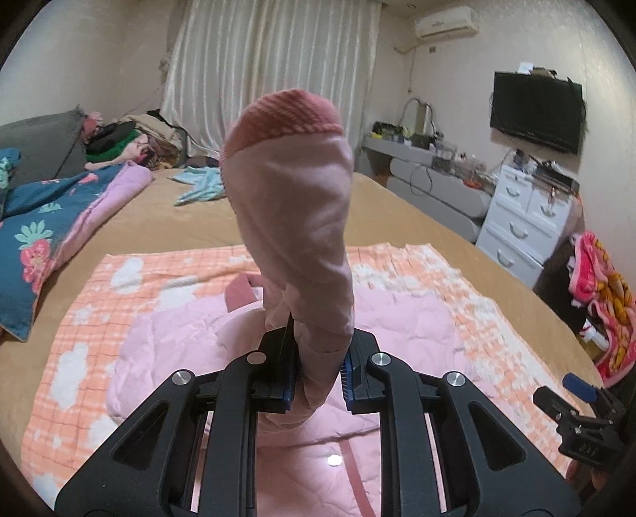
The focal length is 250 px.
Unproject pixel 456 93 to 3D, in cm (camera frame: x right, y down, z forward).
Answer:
(129.8, -149.3, 165.3)

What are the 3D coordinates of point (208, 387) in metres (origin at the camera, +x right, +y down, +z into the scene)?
(-0.034, 0.042, 0.063)

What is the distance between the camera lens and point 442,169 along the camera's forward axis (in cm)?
189.5

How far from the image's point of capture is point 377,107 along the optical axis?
2.51 metres

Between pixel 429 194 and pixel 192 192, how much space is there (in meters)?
1.64

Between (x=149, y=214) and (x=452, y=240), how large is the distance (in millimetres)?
1134

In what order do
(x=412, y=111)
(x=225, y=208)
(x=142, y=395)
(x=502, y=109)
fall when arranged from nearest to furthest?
1. (x=142, y=395)
2. (x=225, y=208)
3. (x=502, y=109)
4. (x=412, y=111)

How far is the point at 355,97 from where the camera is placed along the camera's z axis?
232.8cm

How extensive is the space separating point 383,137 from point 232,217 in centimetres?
236.8

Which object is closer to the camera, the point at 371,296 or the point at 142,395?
the point at 142,395

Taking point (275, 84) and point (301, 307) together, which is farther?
point (275, 84)

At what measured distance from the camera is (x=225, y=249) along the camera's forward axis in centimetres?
59.5

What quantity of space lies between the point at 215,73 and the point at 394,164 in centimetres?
202.5

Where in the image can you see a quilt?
(52, 227)

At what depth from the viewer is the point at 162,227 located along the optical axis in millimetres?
675

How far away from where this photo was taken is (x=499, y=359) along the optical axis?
342 mm

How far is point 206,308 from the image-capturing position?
1.259ft

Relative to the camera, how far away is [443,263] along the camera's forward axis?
64.2cm
